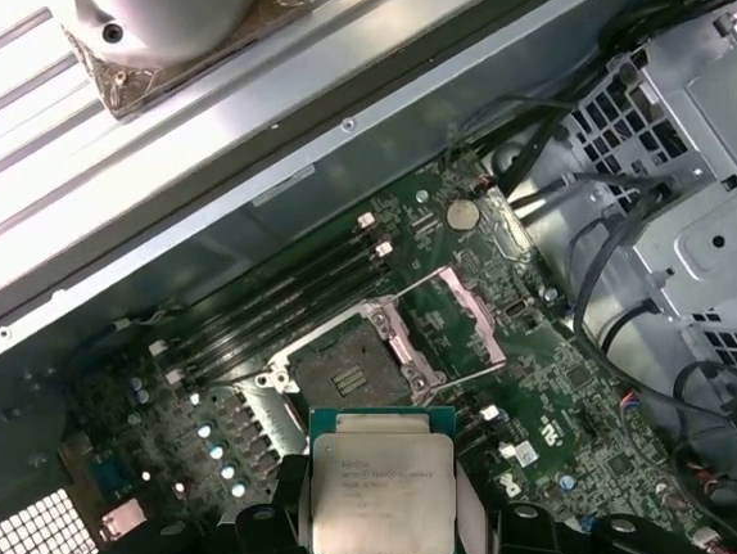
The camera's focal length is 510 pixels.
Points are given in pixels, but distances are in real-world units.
**Question:** How far is the spot at pixel 286,63 away from the spot at pixel 294,501? Roughly is fine. Tell me briefly.
**Answer:** Close to 31 cm.

**Question:** distance from camera to the cpu cover @ 457,329? Roughly is fine. Answer in a sentence.
**Answer:** The cpu cover @ 457,329 sits about 32 cm away.

**Question:** Which one's further back, the spot at pixel 478,237 or the spot at pixel 294,501? Answer in a sentence.
**Answer:** The farther one is the spot at pixel 478,237.

**Question:** distance from camera to the spot at pixel 347,351? Roughly is fine. Answer in a sentence.
**Answer:** Its depth is about 31 cm.

**Question:** Which sits in front relative to the camera, the spot at pixel 632,320 or the spot at pixel 52,360? Answer in a sentence.
**Answer:** The spot at pixel 52,360 is in front.

**Question:** What is the depth value of the spot at pixel 286,63? Roughly is fine. Tell me briefly.
**Answer:** 36 cm.

